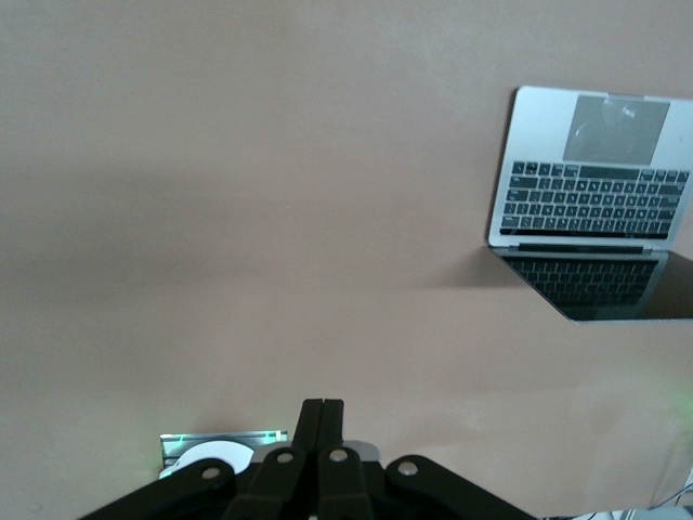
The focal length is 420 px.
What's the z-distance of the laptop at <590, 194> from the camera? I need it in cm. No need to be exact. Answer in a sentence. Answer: The laptop at <590, 194> has a depth from the camera of 59 centimetres.
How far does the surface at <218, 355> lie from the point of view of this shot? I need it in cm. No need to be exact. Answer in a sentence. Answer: Relative to the camera, the surface at <218, 355> sits at a depth of 61 centimetres.
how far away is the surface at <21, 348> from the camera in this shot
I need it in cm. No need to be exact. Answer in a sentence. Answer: The depth of the surface at <21, 348> is 56 centimetres.
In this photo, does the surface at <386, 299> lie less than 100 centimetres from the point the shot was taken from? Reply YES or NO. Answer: YES
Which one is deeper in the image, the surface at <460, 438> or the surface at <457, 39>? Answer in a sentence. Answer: Depth comparison of the surface at <457, 39> and the surface at <460, 438>: the farther is the surface at <460, 438>.
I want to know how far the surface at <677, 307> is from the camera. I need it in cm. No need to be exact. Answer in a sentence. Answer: In this image, the depth of the surface at <677, 307> is roughly 46 centimetres.
